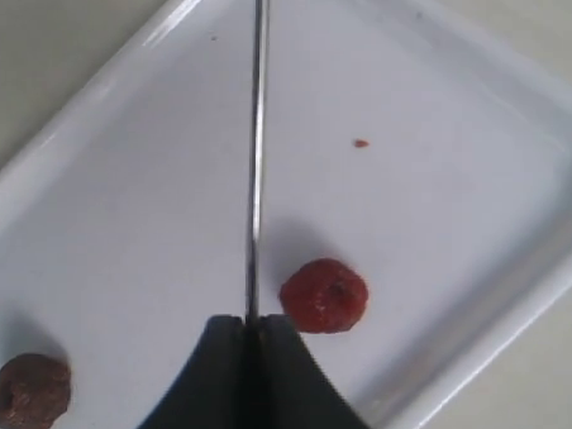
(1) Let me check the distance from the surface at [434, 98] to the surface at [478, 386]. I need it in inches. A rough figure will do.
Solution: 4 in
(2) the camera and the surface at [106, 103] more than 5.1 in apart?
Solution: Yes
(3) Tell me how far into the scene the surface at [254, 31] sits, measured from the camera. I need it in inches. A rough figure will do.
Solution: 10 in
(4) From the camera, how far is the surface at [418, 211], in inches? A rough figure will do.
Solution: 8 in
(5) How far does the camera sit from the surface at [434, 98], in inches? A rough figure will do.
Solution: 9 in
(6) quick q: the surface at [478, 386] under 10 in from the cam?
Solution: Yes
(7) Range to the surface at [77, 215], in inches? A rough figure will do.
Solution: 10 in
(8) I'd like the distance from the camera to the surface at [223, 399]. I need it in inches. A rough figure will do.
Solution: 3 in
